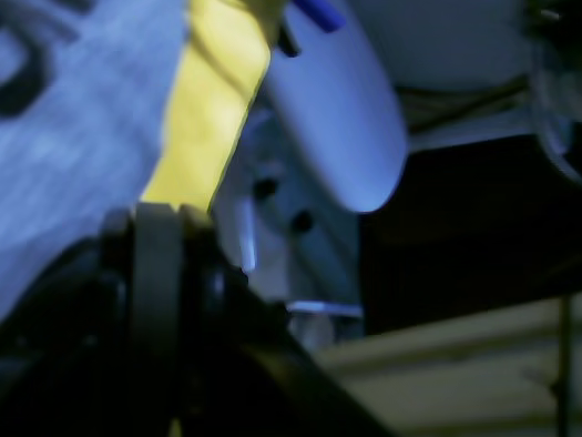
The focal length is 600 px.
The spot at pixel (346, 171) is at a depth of 118.0 cm.
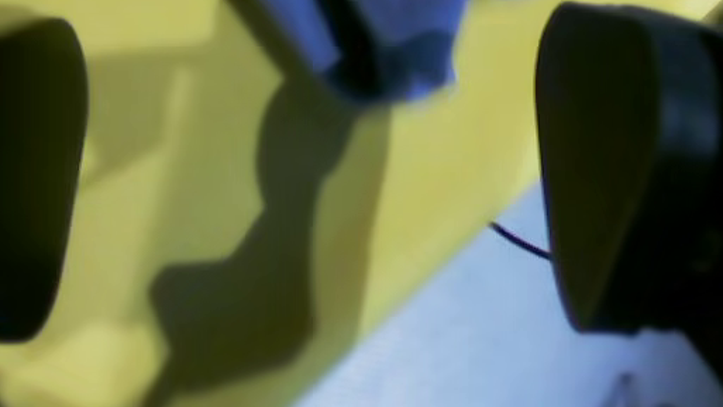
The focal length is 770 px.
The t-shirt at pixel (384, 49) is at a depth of 14.9 cm.
